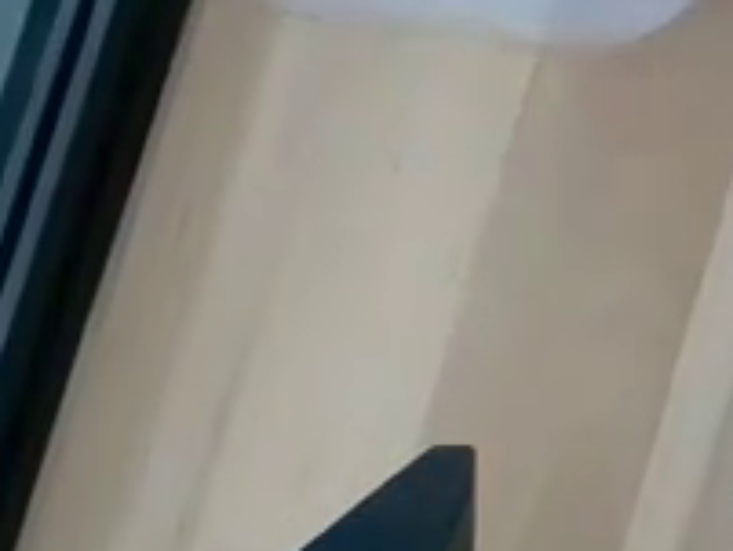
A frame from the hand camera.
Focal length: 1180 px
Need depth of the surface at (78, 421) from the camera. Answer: 11.3 in
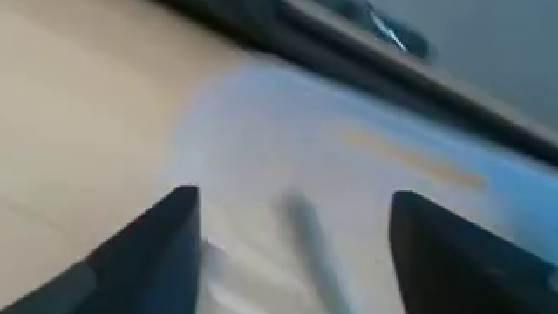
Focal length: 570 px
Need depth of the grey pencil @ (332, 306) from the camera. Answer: 9.2 in
